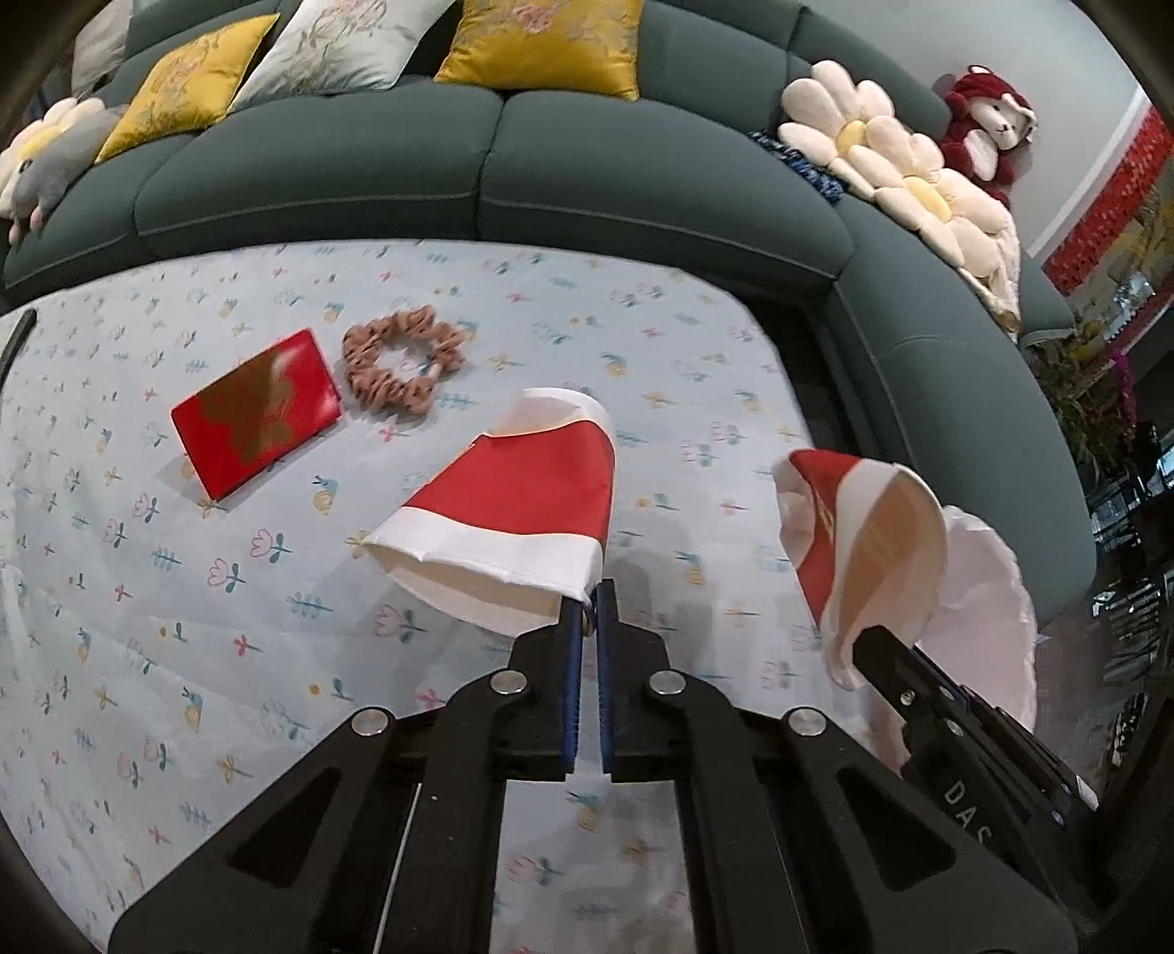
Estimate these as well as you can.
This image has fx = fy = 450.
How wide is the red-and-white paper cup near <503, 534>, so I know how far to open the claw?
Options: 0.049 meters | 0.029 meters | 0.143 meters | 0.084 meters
0.084 meters
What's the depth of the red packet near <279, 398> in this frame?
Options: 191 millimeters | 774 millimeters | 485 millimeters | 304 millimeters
191 millimeters
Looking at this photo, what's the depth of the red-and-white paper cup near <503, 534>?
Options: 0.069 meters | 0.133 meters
0.133 meters
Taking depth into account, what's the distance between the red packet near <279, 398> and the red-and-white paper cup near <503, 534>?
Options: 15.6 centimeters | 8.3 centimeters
15.6 centimeters
